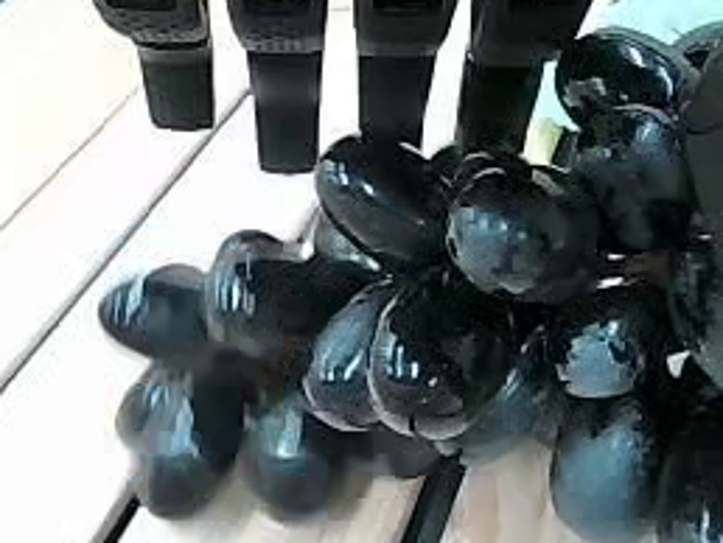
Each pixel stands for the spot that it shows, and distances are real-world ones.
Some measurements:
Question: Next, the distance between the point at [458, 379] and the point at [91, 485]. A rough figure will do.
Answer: 104 mm

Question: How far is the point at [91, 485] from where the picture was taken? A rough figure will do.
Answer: 194 mm

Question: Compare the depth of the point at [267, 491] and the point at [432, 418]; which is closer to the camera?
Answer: The point at [432, 418]

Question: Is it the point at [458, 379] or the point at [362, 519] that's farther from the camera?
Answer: The point at [362, 519]

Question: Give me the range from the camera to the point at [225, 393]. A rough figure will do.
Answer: 172 mm

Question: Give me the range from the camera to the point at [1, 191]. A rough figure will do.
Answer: 299 mm

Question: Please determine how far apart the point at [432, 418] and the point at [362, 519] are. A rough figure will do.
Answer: 43 mm

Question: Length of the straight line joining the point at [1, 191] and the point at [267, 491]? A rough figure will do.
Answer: 190 mm

